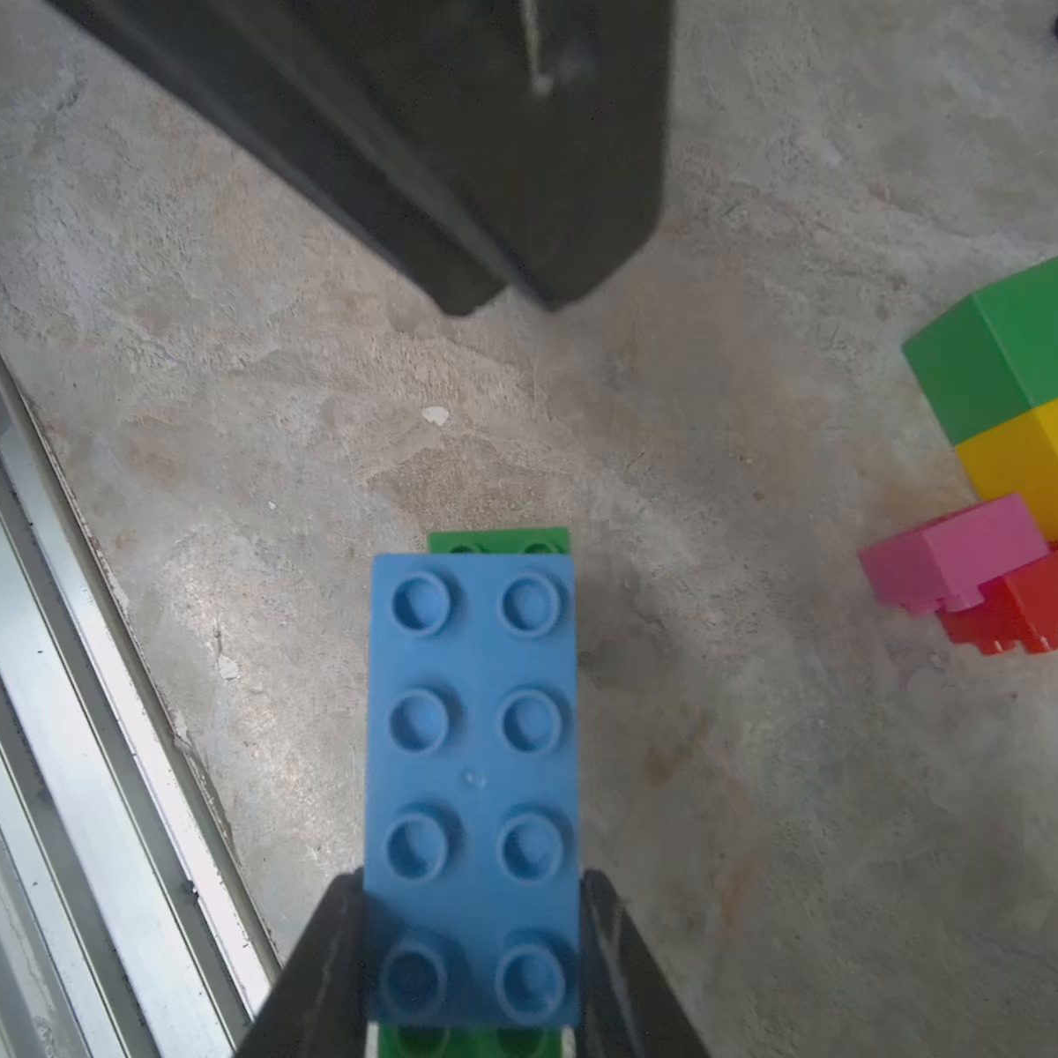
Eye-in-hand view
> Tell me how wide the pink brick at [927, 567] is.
26 millimetres
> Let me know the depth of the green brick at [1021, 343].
184 millimetres
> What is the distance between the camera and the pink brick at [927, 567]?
180 millimetres
